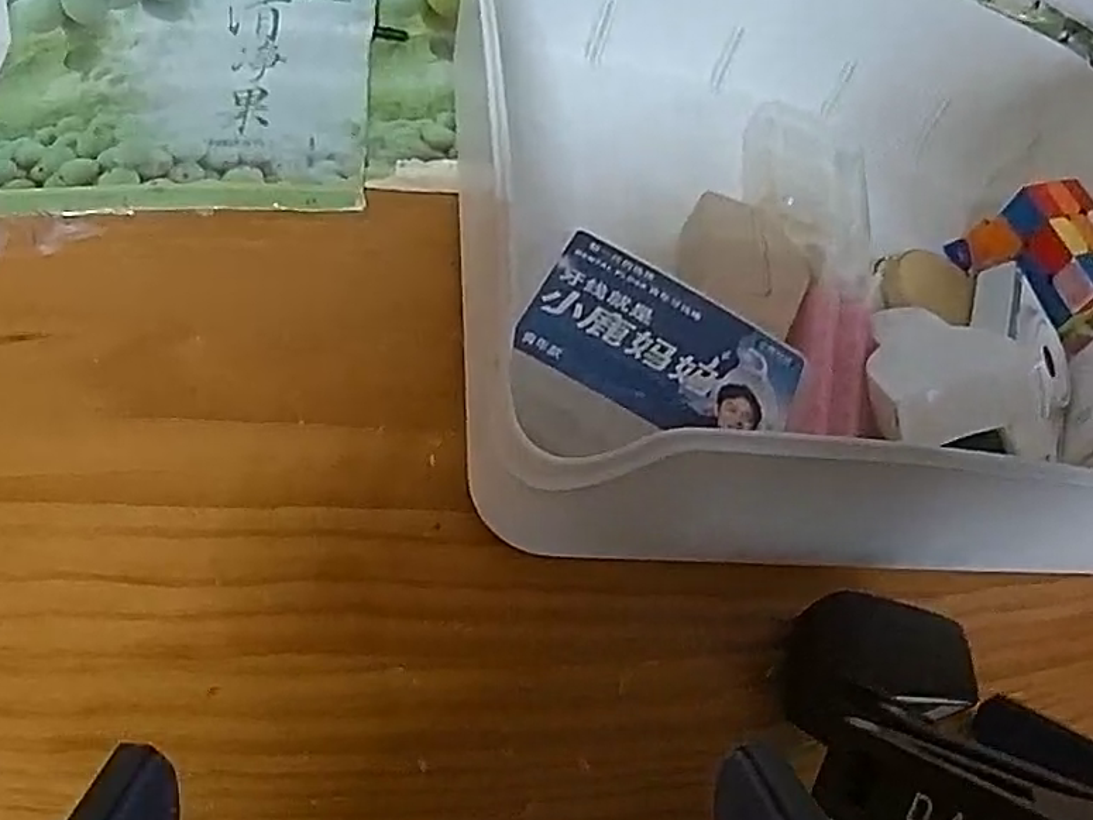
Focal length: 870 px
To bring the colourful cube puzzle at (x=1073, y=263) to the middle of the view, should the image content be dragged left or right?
Left.
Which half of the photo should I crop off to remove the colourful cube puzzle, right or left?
Right.
